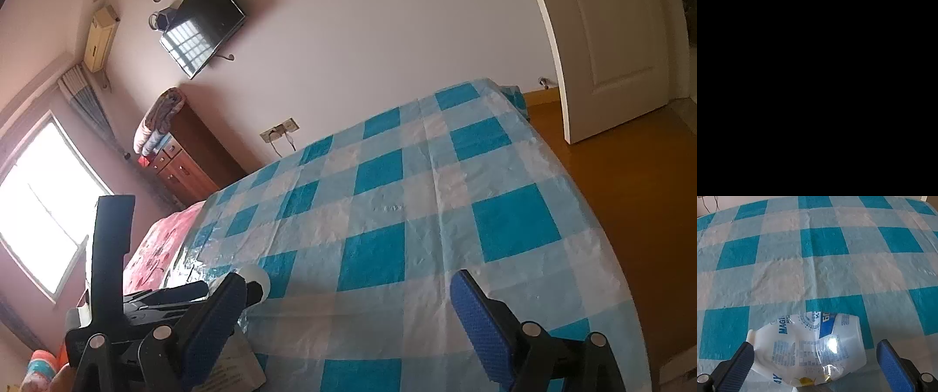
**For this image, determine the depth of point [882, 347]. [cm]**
10.5

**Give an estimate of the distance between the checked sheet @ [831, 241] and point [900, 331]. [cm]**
13.2

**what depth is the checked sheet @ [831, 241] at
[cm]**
20.5

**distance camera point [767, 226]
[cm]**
22.5

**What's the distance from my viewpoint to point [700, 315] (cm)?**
15.3

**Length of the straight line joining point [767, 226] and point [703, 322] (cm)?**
15.7

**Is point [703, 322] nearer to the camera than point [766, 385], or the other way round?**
point [766, 385]

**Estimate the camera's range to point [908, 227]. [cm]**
22.8

